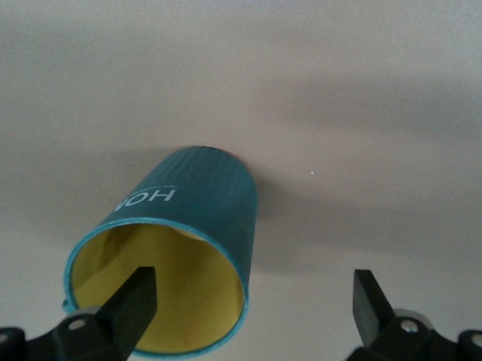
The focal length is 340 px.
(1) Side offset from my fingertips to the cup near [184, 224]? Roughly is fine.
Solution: 3 cm to the left
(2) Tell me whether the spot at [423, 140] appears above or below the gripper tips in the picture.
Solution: above
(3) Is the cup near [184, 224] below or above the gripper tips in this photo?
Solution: above
